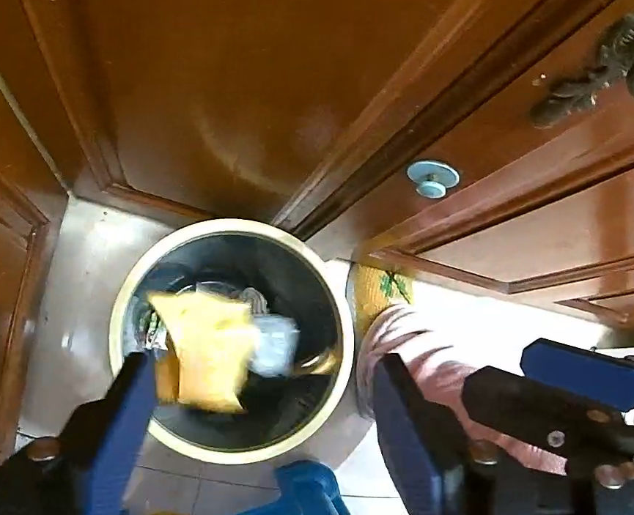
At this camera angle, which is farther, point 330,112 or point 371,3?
point 330,112

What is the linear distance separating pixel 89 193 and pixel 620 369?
0.594 m

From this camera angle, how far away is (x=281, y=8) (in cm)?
18.6

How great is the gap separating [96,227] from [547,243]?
0.591 meters

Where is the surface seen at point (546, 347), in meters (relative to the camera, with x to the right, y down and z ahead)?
(0.093, 0.036, 0.164)

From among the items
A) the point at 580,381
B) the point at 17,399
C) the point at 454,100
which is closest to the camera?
the point at 580,381

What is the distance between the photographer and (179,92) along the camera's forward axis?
27.4 centimetres

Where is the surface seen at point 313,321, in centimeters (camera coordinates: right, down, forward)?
(-0.4, 7.4, 51.9)

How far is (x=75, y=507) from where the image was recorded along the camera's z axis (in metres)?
0.058

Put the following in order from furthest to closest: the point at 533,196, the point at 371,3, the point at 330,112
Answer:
the point at 533,196
the point at 330,112
the point at 371,3

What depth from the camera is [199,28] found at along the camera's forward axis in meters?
0.208

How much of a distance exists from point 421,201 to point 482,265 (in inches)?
10.21

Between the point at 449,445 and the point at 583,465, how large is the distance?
4.7 centimetres

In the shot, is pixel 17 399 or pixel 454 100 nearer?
pixel 454 100

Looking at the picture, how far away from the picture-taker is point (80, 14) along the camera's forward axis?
19.9 cm

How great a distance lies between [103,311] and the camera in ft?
1.938

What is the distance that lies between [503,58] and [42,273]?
562mm

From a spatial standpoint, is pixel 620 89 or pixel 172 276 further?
pixel 172 276

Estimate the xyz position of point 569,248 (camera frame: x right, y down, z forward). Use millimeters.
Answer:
(282, -8, 449)

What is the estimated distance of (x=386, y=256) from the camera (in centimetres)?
62.5

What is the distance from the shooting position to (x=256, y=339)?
55.0 centimetres

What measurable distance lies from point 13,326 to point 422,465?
0.516 m

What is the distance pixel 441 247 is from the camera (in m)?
0.540
